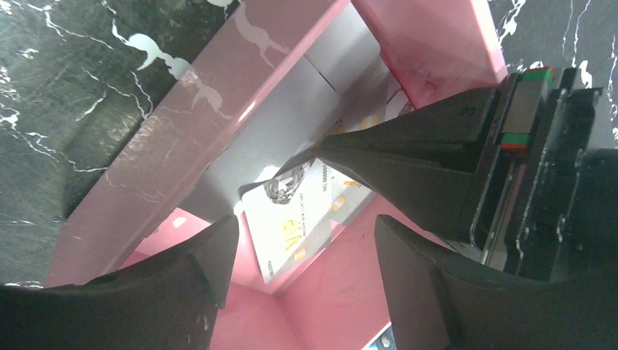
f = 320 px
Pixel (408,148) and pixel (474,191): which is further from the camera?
pixel (408,148)

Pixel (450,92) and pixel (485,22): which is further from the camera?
pixel (450,92)

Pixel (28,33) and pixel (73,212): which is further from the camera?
pixel (73,212)

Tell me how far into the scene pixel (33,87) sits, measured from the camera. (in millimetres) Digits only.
113

